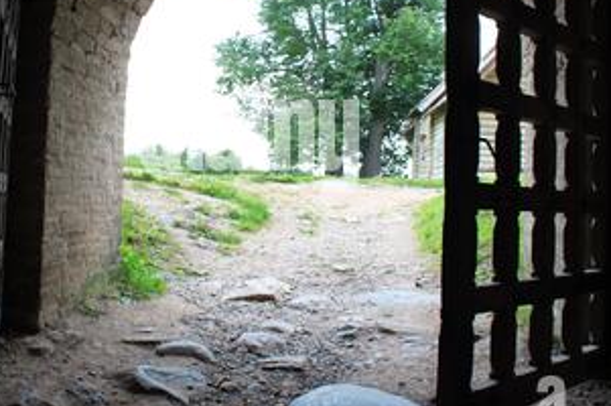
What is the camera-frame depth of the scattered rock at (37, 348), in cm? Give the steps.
Edges: (25, 345), (54, 347)
Physical size across the line of sight ≈ 19.8 cm
Apparent size = √((54 - 25)² + (347 - 345)²) = 29 px
Focal length ≈ 660 px
Distance from the camera = focal length · physical size / apparent size = 660 · 19.8 / 29 = 450.6 cm
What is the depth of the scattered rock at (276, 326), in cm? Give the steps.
Edges: (260, 324), (296, 329)
Physical size across the line of sight ≈ 30.3 cm
Apparent size = √((296 - 260)² + (329 - 324)²) = 36 px
Distance from the camera = focal length · physical size / apparent size = 660 · 30.3 / 36 = 555.5 cm
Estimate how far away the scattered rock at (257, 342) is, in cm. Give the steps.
Edges: (235, 342), (284, 342)
Physical size across the line of sight ≈ 37.9 cm
Apparent size = 284 - 235 = 49 px
Distance from the camera = focal length · physical size / apparent size = 660 · 37.9 / 49 = 510.5 cm
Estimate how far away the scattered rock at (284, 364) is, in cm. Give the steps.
Edges: (259, 362), (308, 364)
Physical size across the line of sight ≈ 33.8 cm
Apparent size = √((308 - 259)² + (364 - 362)²) = 49 px
Distance from the camera = focal length · physical size / apparent size = 660 · 33.8 / 49 = 455.3 cm
